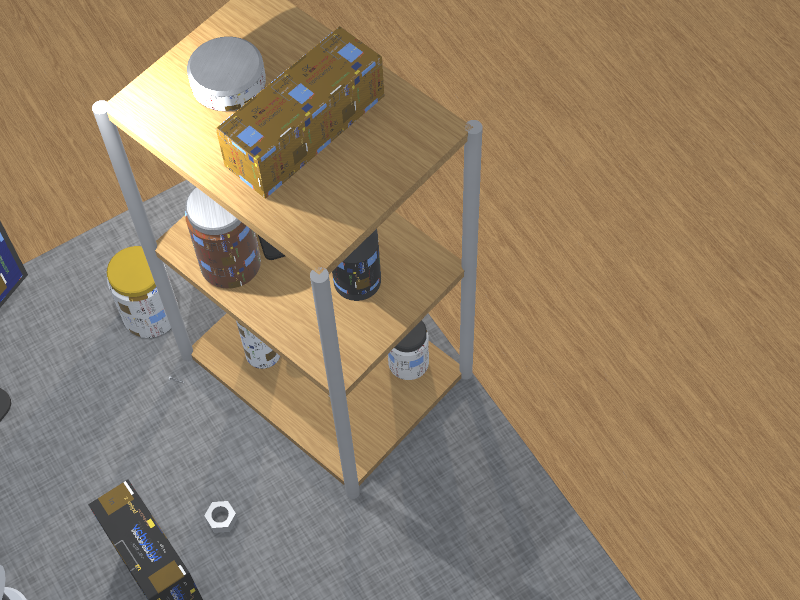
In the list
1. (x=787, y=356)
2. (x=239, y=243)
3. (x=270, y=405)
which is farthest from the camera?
(x=787, y=356)

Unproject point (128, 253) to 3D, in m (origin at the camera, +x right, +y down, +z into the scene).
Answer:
(-0.396, -0.068, 2.010)

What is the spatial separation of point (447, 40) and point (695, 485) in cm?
131.9

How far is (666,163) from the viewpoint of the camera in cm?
331.0

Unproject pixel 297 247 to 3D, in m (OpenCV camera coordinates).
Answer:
(-0.108, -0.055, 1.451)

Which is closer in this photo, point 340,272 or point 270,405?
point 340,272

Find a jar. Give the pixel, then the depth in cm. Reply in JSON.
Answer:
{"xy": [221, 242], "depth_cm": 167.0}

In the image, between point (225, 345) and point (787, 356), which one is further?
point (787, 356)

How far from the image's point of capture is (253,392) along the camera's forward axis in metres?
2.029

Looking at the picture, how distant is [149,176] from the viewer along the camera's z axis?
3.333m

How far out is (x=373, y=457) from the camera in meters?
1.973

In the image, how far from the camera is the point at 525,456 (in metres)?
1.984

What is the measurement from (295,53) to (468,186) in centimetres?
25.2

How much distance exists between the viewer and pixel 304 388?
2.030 metres

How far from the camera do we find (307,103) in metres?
1.456

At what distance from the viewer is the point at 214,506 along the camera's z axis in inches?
76.29

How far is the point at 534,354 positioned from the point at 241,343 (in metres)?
1.134

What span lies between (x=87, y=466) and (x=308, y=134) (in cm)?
76.2
